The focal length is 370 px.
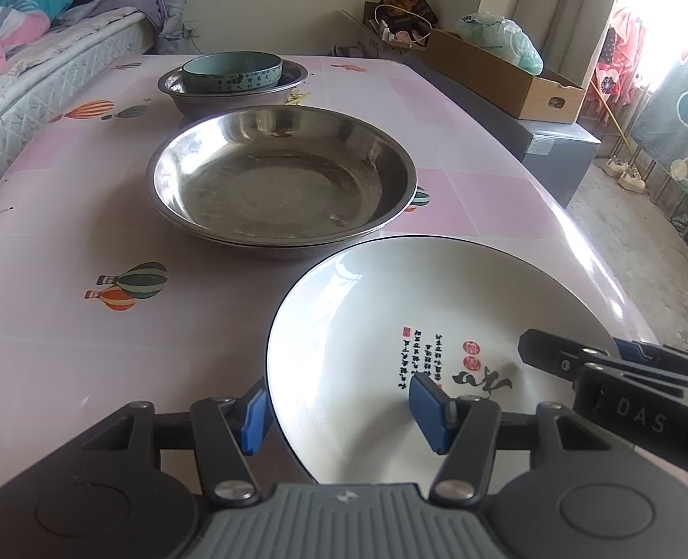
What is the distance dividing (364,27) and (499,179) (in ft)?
5.16

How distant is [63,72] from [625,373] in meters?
1.16

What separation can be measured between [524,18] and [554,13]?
0.13 meters

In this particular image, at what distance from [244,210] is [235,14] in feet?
5.87

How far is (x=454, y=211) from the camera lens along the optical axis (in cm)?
30.0

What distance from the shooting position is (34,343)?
16.5 centimetres

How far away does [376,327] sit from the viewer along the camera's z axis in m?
0.18

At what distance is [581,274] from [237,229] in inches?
10.86

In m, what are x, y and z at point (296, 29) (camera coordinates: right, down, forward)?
(-0.236, -1.257, 1.559)

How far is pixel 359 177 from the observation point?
29.6cm

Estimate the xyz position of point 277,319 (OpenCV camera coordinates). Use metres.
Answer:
(-0.027, 0.016, 0.150)

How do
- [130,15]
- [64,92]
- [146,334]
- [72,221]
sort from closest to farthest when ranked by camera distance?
1. [146,334]
2. [72,221]
3. [64,92]
4. [130,15]

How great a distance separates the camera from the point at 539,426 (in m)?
0.08

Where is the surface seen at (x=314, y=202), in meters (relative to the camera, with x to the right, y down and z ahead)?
(-0.022, -0.057, 0.275)

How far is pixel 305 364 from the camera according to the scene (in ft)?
0.52

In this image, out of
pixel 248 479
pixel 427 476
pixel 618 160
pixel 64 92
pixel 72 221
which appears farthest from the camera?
pixel 618 160

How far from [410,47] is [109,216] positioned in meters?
1.52

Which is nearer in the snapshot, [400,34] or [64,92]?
[64,92]

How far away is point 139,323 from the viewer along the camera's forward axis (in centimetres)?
19.0

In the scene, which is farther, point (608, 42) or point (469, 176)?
point (608, 42)

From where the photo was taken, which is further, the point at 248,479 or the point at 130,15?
the point at 130,15

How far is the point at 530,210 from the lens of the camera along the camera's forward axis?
32.2 centimetres

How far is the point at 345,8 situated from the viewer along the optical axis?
1506mm
